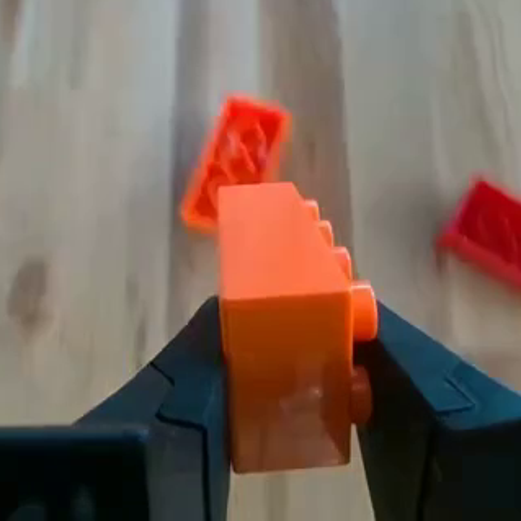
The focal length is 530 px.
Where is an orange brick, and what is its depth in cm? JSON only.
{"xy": [280, 322], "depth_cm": 8.0}
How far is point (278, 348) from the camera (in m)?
0.080
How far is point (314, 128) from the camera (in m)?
0.271
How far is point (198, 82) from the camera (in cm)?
27.9
